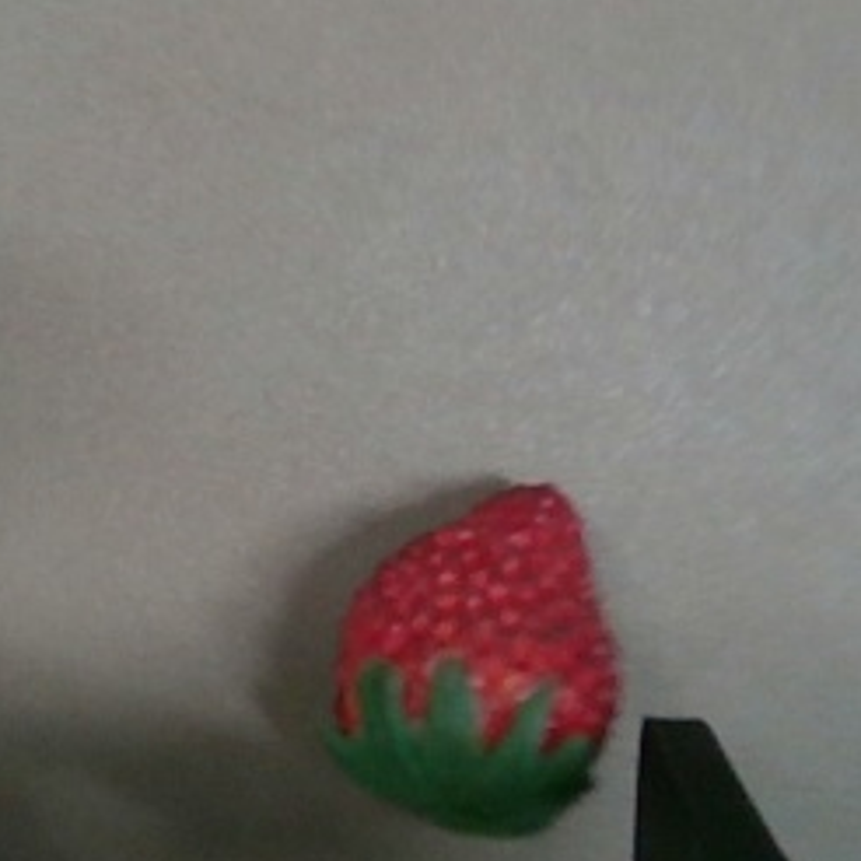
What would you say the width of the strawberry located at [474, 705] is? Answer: 2.8 cm
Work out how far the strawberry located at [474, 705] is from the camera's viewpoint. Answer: 13.2 cm
